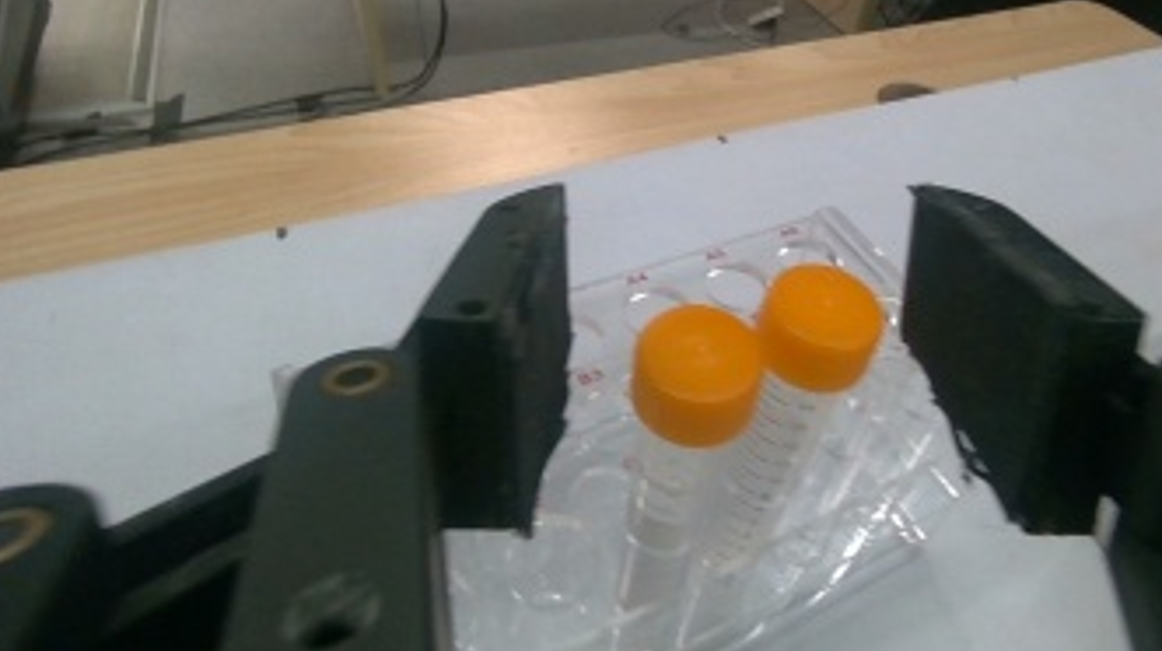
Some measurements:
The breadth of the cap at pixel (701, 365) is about 19 mm.
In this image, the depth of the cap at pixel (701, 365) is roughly 116 mm.
